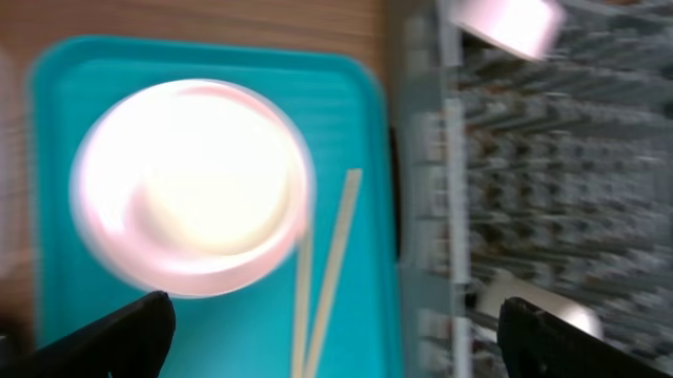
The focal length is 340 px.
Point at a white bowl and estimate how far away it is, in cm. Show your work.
Position in the image: (192, 174)
Opposite edges: (185, 295), (197, 80)
Size in pixels = sqrt((197 - 185)^2 + (295 - 80)^2) = 215 px
True size ≈ 18.5 cm
Depth = focal length * true size / size in pixels = 340 * 18.5 / 215 = 29.3 cm
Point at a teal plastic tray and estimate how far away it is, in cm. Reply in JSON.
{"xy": [232, 340], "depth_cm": 31.4}
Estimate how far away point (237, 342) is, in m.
0.315
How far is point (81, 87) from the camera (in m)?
0.281
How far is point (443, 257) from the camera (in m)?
0.310
